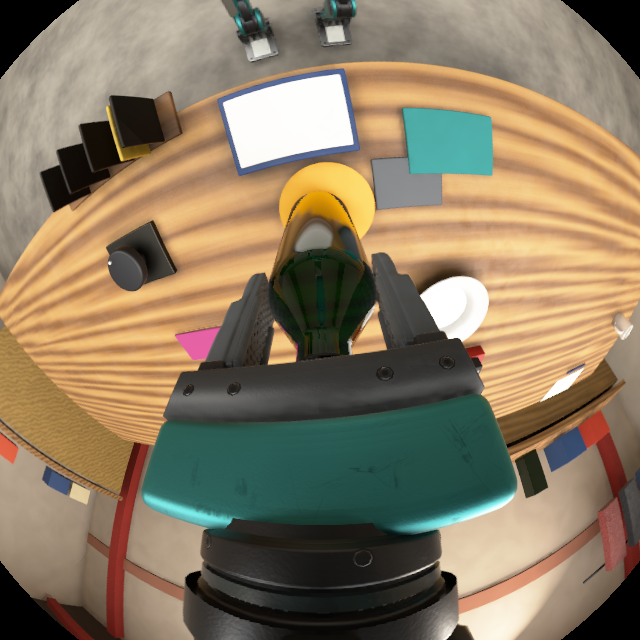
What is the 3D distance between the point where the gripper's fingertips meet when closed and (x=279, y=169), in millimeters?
167

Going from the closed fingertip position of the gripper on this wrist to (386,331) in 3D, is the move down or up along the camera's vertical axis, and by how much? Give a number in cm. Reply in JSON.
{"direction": "down", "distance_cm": 3.0}

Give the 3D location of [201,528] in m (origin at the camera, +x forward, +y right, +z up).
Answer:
(1.443, -1.094, -1.925)

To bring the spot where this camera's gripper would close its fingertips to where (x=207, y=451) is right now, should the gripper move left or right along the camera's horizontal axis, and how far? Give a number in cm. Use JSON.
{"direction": "left", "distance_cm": 2.9}

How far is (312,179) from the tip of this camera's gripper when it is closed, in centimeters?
15.0

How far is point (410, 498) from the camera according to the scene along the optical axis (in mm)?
35

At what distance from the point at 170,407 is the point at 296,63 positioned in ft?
3.588

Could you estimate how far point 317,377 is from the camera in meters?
0.064

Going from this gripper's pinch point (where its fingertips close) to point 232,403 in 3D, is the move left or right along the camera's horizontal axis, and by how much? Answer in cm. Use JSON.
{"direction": "left", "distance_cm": 2.5}

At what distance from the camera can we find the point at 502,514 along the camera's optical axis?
109.1cm

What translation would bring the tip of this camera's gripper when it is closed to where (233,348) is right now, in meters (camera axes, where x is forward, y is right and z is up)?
(-0.056, -0.037, -0.036)

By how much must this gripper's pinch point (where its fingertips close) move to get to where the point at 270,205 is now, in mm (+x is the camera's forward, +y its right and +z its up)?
(104, -58, 109)

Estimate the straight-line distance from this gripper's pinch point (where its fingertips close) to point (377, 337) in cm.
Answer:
27.3

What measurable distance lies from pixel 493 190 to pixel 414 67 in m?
0.185

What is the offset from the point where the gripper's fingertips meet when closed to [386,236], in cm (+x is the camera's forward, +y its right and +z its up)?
(13.2, 8.3, 8.1)

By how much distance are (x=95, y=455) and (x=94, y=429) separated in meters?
0.257

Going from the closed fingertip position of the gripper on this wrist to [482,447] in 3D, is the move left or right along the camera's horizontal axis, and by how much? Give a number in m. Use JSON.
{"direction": "right", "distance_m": 0.034}

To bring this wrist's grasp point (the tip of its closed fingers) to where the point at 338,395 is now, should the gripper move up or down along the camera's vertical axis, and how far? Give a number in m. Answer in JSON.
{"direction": "down", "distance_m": 0.044}

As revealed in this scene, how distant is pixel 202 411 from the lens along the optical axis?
0.201ft

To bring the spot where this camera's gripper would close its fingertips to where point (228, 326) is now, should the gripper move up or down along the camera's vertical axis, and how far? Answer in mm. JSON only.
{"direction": "down", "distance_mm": 28}
